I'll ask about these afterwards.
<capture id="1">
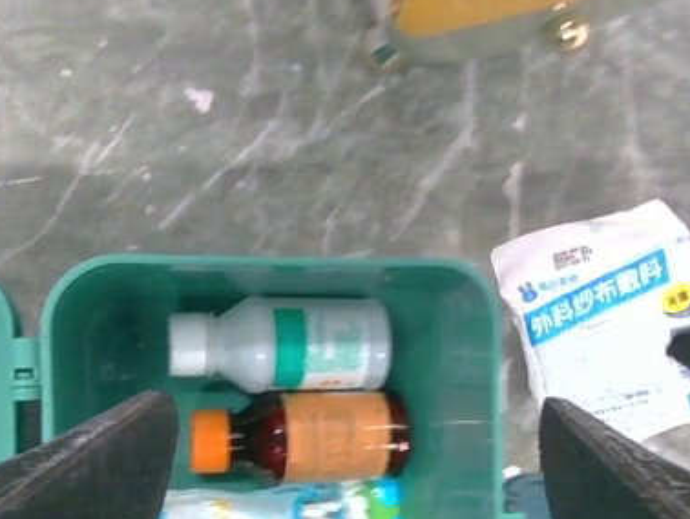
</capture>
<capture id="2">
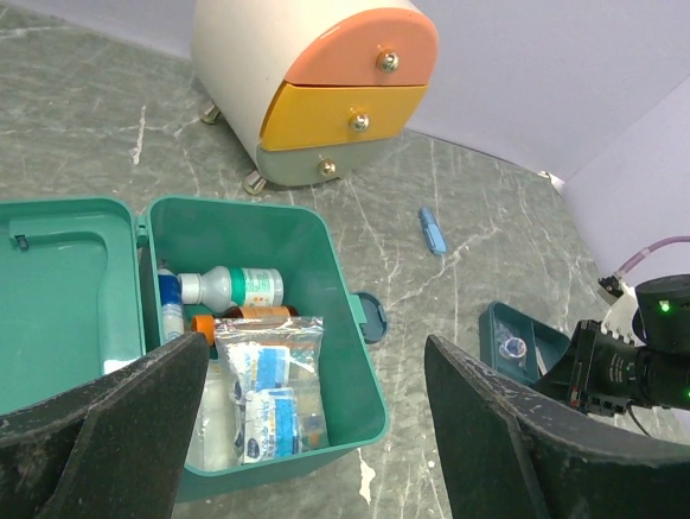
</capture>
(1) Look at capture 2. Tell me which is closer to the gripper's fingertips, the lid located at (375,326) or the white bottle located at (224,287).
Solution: The lid
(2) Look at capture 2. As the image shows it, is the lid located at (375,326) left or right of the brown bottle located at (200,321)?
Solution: Right
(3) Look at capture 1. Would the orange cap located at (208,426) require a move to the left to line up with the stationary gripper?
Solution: No
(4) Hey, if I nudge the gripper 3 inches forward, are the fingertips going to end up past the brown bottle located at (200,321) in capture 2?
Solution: No
